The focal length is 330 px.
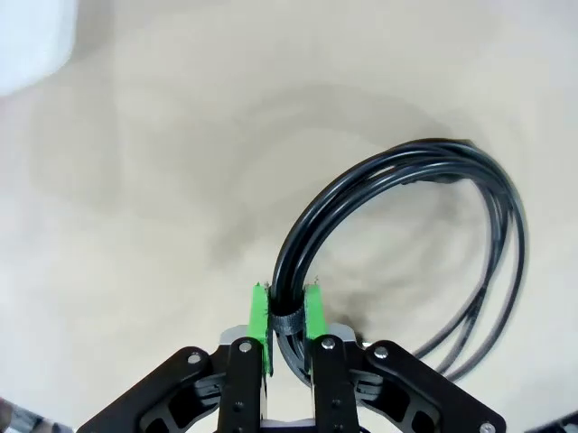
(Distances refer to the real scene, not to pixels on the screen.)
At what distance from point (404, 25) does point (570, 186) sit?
0.569 feet

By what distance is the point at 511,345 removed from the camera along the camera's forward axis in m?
0.236

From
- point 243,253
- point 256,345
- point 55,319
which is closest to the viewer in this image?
point 256,345

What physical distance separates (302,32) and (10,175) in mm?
219

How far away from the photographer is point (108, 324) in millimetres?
220

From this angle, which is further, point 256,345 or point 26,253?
point 26,253

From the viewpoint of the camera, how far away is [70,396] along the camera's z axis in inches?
10.25

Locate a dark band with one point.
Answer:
[287,317]

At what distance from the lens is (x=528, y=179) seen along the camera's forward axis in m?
0.179

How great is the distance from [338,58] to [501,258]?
0.176 metres

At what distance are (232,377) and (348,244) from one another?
4.88 inches

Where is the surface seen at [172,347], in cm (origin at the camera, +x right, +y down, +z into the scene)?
(-8.8, 9.6, 22.7)

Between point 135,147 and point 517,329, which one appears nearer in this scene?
point 135,147

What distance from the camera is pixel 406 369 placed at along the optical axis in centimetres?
9.0

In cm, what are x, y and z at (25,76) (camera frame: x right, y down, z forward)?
(-16.8, -9.3, 14.5)

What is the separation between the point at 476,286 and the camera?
0.687ft

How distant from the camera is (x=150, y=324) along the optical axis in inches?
8.60

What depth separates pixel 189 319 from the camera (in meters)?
0.216
